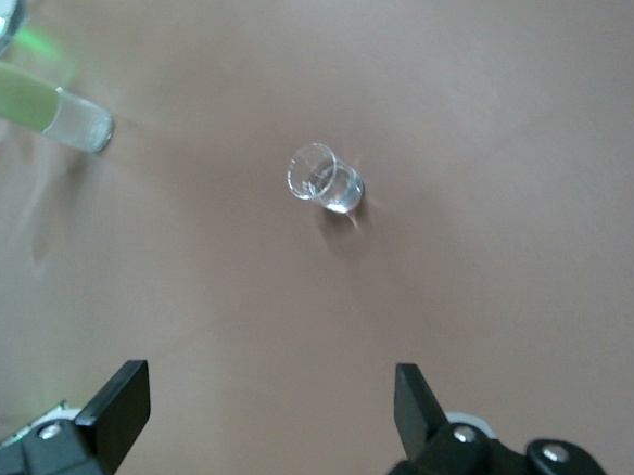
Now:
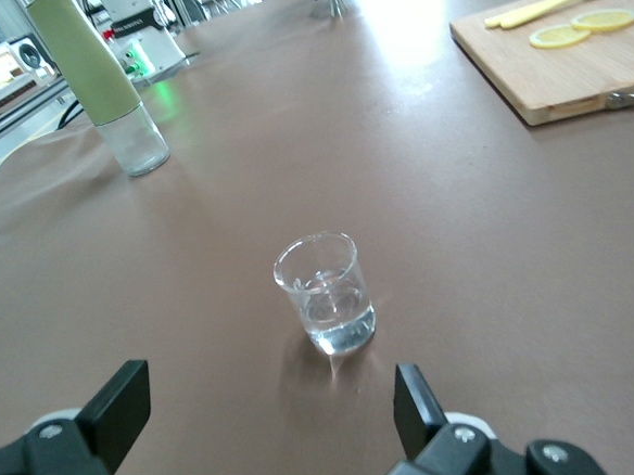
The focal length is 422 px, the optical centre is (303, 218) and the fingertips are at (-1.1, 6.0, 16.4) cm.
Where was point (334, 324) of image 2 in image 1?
[340, 194]
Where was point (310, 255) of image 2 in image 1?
[302, 163]
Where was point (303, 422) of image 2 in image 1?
[352, 256]
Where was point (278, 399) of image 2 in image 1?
[331, 252]
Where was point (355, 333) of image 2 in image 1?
[354, 193]
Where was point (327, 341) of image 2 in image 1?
[340, 205]
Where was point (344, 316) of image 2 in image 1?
[342, 186]
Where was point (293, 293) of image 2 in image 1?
[312, 198]
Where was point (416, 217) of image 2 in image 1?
[348, 84]
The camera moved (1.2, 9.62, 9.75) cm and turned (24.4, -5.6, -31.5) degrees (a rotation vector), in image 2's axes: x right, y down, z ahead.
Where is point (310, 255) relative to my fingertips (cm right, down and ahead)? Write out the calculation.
Same point in image 1: (302, 163)
Lens distortion: small
With the camera's turn undone = (302, 163) rotated by (-24.4, 5.6, 31.5) degrees = (322, 358)
Shift in y = 358 − 255 = 103 px
Pixels from centre = 358 − 218 = 140 px
Depth = (focal length × move down − pixels from centre × move ahead) ÷ shift = (422 × 9.62 − 140 × 9.75) ÷ 103 = (4059.64 − 1365) ÷ 103 = 2694.64 ÷ 103 = 26.2 cm
Right of the camera = (x − centre x) × depth ÷ focal length = (310 − 303) × 26.2 ÷ 422 = 0.4 cm
Down from the camera = (y − centre y) × depth ÷ focal length = (255 − 218) × 26.2 ÷ 422 = 2.3 cm
From the fingertips = (right, down, depth) − fingertips = (0.4, 2.3, 26.2) − (-1.1, 6.0, 16.4) = (1.5, -3.7, 9.8) cm
Between the fingers? no
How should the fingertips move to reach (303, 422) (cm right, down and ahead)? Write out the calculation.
Same point in image 1: (352, 256)
Lens distortion: small
With the camera's turn undone = (352, 256) rotated by (-24.4, 5.6, 31.5) degrees = (317, 487)
Shift in y = 487 − 422 = 65 px
Pixels from centre = 487 − 218 = 269 px
Depth = (focal length × move down − pixels from centre × move ahead) ÷ shift = (422 × 9.62 − 269 × 9.75) ÷ 65 = (4059.64 − 2622.75) ÷ 65 = 1436.89 ÷ 65 = 22.1 cm
Right of the camera = (x − centre x) × depth ÷ focal length = (303 − 303) × 22.1 ÷ 422 = 0.0 cm
Down from the camera = (y − centre y) × depth ÷ focal length = (422 − 218) × 22.1 ÷ 422 = 10.7 cm
From the fingertips = (right, down, depth) − fingertips = (0.0, 10.7, 22.1) − (-1.1, 6.0, 16.4) = (1.1, 4.7, 5.7) cm
Between the fingers? no
